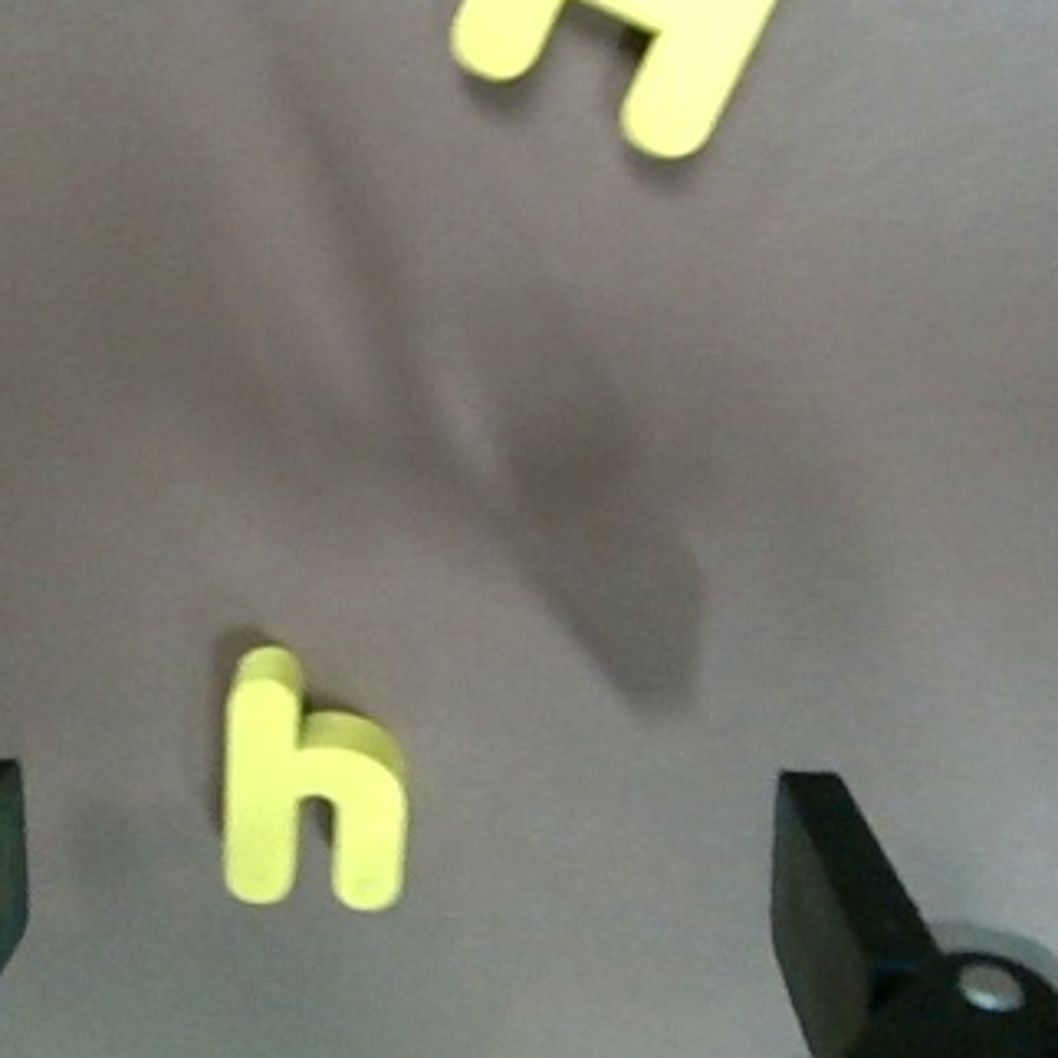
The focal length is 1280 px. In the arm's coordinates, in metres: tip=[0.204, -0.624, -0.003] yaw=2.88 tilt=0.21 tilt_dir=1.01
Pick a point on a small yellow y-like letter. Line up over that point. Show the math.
Small yellow y-like letter: at (303, 783)
Where the gripper would land: (403, 834)
Gap right in the picture ≈ -0.012 m
Gap up in the picture ≈ 0.008 m
Picture right, in the arm's axes = (cos(yaw), sin(yaw)) = (cos(2.88), sin(2.88)) = (-0.966, 0.259)
Picture up, in the arm's axes = (-sin(yaw), cos(yaw)) = (-0.259, -0.966)
Move = gap right × picture right + gap up × picture up = -0.012 × (-0.966, 0.259) + 0.008 × (-0.259, -0.966) = (0.010, -0.011) m
New position = tip + move = (0.204, -0.624) + (0.010, -0.011) = (0.214, -0.635) m
Distance to move = √(0.010² + (-0.011)²) = 0.015 m
Already lined up (within 0.02 m)? 0.015 < 0.02, so yes
